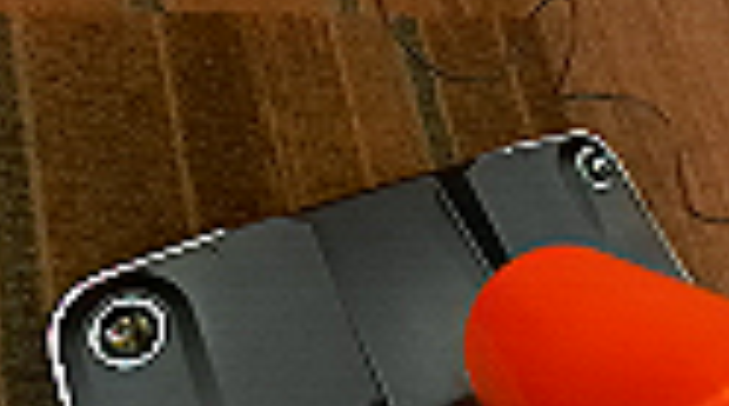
what is distance of pixel [108, 73] to the camera
About 30.1 in
Which is closest to the camera between pixel [526, 273] and pixel [279, 161]?
Pixel [526, 273]
I want to know how far pixel [249, 232] is from pixel [502, 355].
About 15.5 in
Of pixel [502, 355] and pixel [726, 238], is the latter farther from the camera? (Y/N)
Y
Please tell me the depth of pixel [520, 291] as seen from the camera.
About 6.2 in
